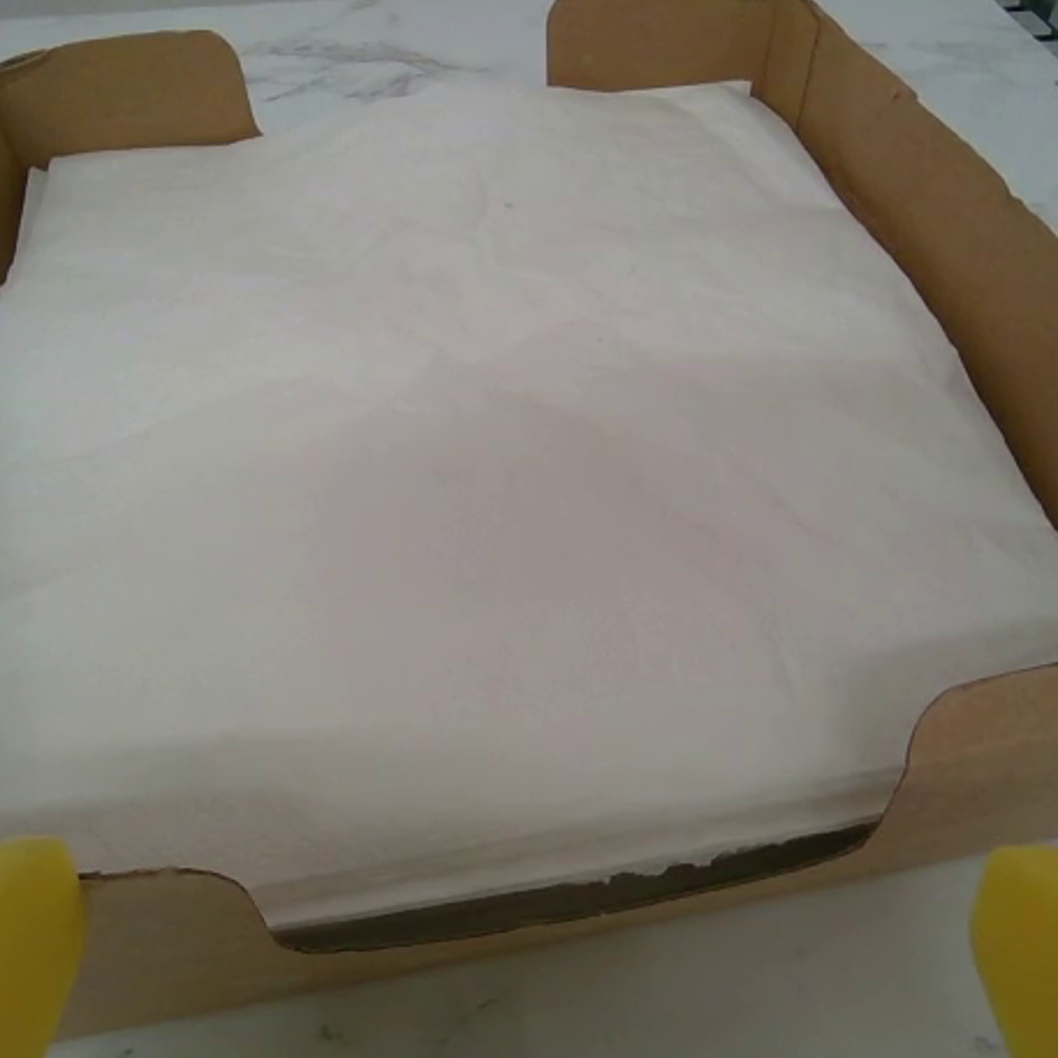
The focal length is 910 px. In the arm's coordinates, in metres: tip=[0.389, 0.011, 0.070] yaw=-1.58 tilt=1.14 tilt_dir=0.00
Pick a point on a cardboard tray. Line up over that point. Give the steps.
Cardboard tray: at (1056, 748)
Where the gripper would land: (533, 1024)
Gap right in the image ≈ 0.069 m
Gap up in the image ≈ 0.023 m
Image right, in the arm's axes = (cos(yaw), sin(yaw)) = (cos(-1.58), sin(-1.58)) = (-0.009, -1.000)
Image up, in the arm's axes = (-sin(yaw), cos(yaw)) = (1.000, -0.009)
Move = gap right × image right + gap up × image up = 0.069 × (-0.009, -1.000) + 0.023 × (1.000, -0.009) = (0.022, -0.069) m
Goal = tip + move = (0.389, 0.011) + (0.022, -0.069) = (0.411, -0.058) m
Distance to move = √(0.022² + (-0.069)²) = 0.072 m
Lined up to begin with (within 0.02 m)? 0.072 ≥ 0.02, so no
